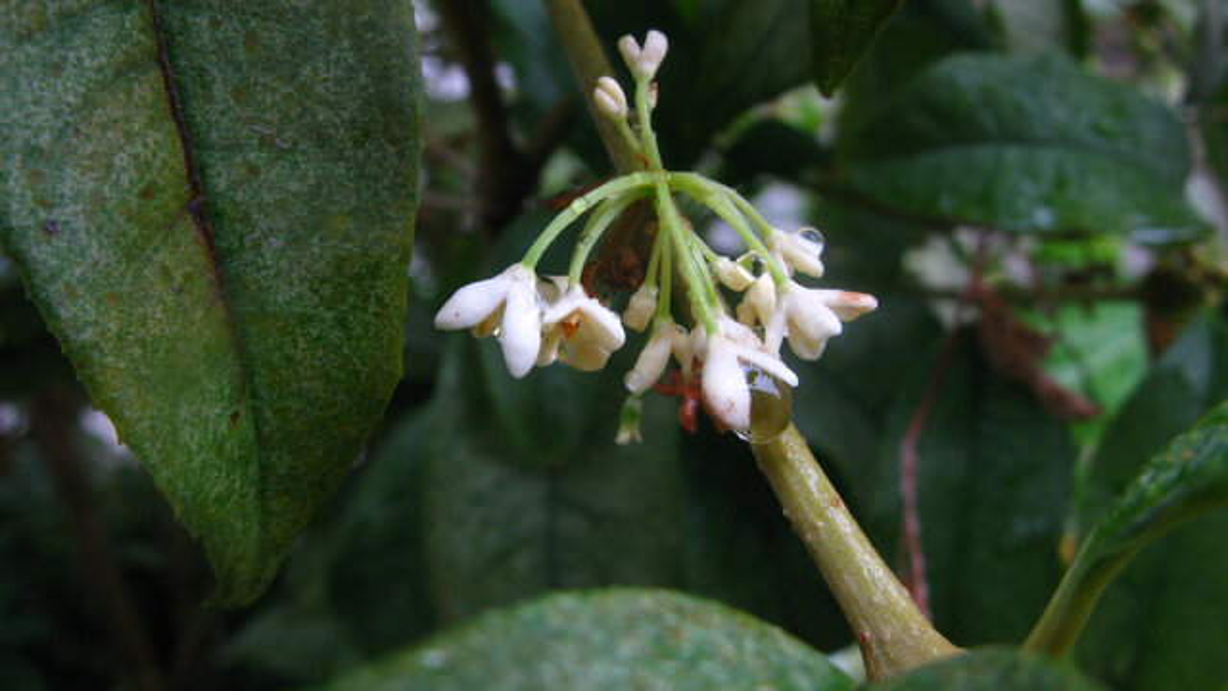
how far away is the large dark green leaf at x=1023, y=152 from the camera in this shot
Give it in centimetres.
14.0 centimetres
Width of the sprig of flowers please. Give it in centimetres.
2.5 centimetres
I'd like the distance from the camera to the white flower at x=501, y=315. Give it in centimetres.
8.7 centimetres
